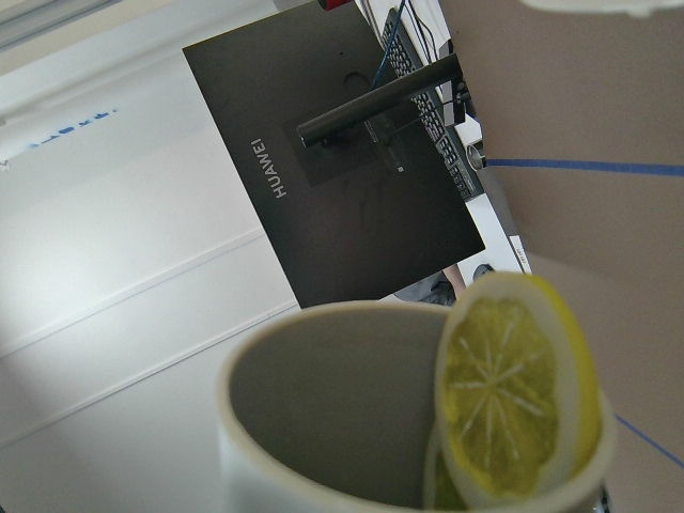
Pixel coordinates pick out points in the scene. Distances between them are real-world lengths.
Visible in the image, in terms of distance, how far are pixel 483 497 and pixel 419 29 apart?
3.228ft

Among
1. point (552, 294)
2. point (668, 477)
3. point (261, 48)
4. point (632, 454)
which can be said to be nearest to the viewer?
point (552, 294)

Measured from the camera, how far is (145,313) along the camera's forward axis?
2571 mm

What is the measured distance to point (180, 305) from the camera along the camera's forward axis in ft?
8.493

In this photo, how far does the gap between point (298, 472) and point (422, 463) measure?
39 mm

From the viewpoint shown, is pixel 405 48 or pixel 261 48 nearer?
pixel 261 48

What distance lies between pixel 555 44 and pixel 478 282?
429mm

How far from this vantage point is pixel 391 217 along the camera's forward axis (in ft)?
2.624

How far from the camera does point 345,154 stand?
811 millimetres

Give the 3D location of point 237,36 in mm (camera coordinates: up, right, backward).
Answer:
(370, -179, -838)

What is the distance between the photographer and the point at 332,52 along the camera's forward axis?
2.788 ft

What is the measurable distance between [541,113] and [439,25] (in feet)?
1.392

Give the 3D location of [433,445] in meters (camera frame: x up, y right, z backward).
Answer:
(-0.058, 0.027, -0.150)

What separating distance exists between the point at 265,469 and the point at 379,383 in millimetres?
73

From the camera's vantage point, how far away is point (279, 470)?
80mm

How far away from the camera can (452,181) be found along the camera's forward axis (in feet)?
2.692

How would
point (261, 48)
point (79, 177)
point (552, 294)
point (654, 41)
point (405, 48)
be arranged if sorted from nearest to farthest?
1. point (552, 294)
2. point (654, 41)
3. point (261, 48)
4. point (405, 48)
5. point (79, 177)

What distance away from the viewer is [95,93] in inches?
92.48

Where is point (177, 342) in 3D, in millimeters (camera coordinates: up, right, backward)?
(-463, -873, -2609)

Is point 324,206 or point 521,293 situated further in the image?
point 324,206

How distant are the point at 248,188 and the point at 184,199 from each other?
73.93 inches

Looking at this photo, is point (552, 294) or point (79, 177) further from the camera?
point (79, 177)

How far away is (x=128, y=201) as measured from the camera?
250.4 centimetres
